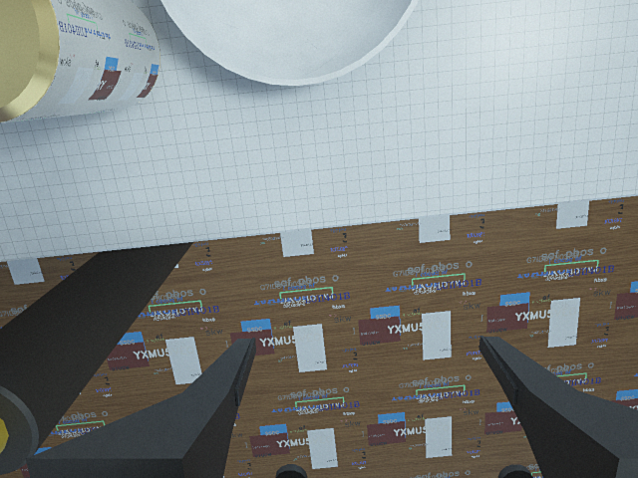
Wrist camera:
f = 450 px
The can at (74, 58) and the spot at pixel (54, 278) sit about 106 centimeters from each other.
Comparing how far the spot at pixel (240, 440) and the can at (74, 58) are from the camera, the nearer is the can at (74, 58).
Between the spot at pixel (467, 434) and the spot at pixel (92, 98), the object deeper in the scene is the spot at pixel (467, 434).
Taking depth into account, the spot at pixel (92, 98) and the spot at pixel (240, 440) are 120 centimeters apart.
